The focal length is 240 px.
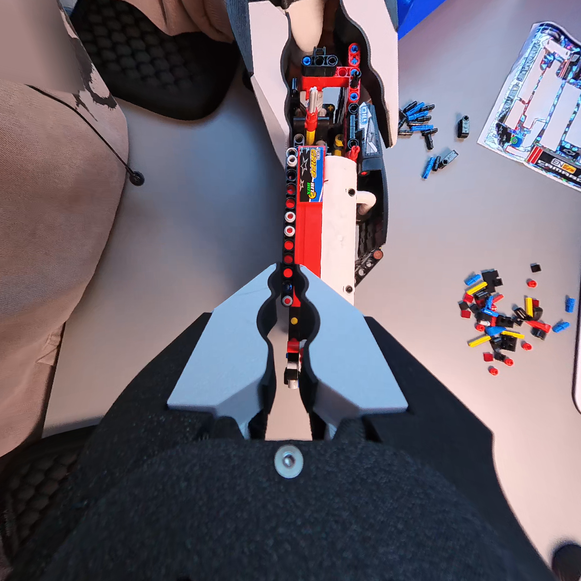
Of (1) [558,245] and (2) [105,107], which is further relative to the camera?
(1) [558,245]

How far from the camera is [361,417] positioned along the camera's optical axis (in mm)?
62

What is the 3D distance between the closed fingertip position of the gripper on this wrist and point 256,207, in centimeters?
14.7

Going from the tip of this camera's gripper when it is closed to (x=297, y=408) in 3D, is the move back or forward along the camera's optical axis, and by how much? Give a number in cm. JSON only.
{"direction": "forward", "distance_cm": 10.8}

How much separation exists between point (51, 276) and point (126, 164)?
14.6 centimetres

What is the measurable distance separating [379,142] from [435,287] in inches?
7.03

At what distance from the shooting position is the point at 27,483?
23.0cm

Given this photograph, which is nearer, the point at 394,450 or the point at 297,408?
the point at 394,450

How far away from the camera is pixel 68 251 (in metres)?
0.21

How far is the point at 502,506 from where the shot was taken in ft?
0.15

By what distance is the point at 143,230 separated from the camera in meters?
0.27

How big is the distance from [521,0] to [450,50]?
0.357 feet

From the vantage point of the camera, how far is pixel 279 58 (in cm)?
15.8

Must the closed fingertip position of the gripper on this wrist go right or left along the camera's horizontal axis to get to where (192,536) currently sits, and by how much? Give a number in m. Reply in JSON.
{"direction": "left", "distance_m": 0.016}

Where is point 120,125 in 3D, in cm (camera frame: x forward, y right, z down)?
(25.8, -18.0, -17.4)

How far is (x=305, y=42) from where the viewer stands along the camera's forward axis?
7.21 inches

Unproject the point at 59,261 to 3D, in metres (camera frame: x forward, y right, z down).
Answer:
(0.206, -0.195, -0.024)

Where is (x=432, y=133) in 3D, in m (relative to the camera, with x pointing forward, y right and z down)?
(0.276, 0.161, -0.178)

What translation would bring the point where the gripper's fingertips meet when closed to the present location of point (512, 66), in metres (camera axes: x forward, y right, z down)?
(0.132, 0.259, -0.247)

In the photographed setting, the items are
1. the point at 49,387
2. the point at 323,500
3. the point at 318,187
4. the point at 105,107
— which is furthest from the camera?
the point at 49,387

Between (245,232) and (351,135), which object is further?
(245,232)

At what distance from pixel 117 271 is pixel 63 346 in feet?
0.32

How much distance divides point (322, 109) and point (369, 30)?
1.91 inches

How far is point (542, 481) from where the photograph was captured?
0.26m

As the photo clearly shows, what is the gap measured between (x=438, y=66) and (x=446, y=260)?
0.743 ft

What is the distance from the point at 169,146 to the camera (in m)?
0.27

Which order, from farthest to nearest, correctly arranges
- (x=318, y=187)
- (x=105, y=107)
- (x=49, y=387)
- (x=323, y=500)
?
1. (x=49, y=387)
2. (x=105, y=107)
3. (x=318, y=187)
4. (x=323, y=500)
